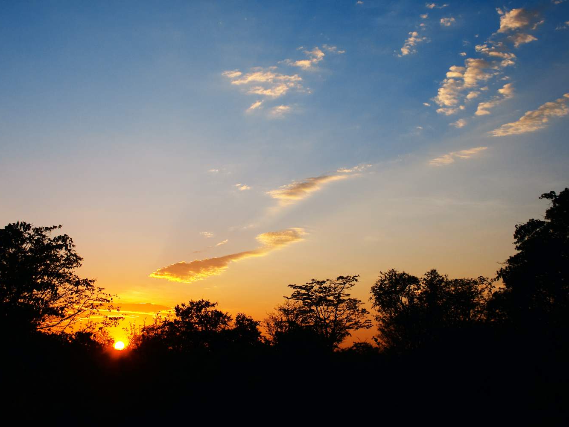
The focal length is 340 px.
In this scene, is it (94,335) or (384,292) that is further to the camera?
(384,292)

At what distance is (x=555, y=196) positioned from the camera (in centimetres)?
3473

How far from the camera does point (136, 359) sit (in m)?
36.7

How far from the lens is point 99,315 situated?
3883 centimetres

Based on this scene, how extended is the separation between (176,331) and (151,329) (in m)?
4.85

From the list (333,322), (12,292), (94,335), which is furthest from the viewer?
(333,322)

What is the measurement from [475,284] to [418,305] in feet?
37.2

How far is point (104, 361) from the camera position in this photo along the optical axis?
115ft

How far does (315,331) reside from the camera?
56.1 metres

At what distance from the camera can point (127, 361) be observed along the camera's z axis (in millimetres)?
35348

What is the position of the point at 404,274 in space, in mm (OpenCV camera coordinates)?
(23441, 12023, 66802)

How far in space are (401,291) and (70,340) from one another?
54334mm

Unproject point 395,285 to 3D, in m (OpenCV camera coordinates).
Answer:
(21.54, 14.10, 66.35)

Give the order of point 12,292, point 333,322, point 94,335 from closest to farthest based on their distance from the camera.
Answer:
point 12,292, point 94,335, point 333,322

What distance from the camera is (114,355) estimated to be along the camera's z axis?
39.3 meters

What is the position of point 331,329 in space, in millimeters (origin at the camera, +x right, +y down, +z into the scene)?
(8626, 21502, 62910)

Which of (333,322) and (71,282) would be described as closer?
(71,282)

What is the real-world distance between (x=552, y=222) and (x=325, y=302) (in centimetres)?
3863

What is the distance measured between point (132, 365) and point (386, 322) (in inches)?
1964

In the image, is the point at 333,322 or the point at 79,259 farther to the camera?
the point at 333,322

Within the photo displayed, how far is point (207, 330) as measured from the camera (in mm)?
69785

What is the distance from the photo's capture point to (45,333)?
112 ft

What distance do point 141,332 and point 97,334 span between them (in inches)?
992
